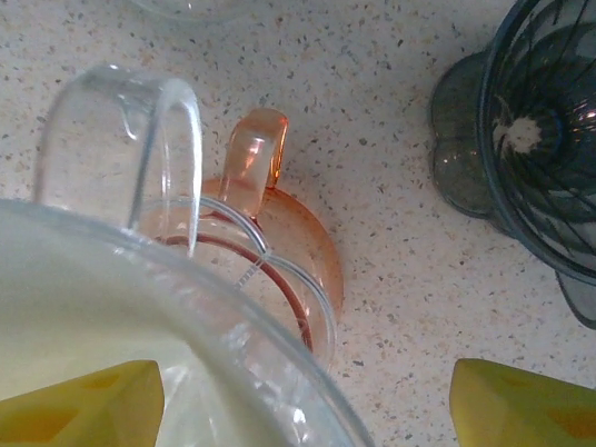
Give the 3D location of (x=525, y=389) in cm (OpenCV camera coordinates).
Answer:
(3.9, 2.8, 7.4)

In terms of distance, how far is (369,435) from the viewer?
0.221 meters

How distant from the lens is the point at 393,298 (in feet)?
0.711

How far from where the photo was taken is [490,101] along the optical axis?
0.125 m

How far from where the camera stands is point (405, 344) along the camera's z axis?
220 millimetres

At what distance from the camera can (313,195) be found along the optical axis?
211mm

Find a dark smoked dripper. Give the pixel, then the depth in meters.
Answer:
(576, 127), 0.189 meters

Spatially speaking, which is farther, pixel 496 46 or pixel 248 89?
pixel 248 89

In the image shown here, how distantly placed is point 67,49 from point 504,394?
0.224m

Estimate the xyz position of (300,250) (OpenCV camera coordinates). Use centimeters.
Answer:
(0.1, 1.3, 21.0)

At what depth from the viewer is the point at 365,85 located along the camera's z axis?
20.4 centimetres

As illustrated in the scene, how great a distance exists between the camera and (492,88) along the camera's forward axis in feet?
0.408

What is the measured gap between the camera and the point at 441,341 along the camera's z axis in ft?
0.719

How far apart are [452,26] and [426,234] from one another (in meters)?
0.098

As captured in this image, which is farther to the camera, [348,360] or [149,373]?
[348,360]

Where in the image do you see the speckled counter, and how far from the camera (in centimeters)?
(387,82), 20.3 centimeters

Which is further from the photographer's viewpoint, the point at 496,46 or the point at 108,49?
the point at 108,49

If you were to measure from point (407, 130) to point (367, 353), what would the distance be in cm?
11.2

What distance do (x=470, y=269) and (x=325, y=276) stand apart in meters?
0.073
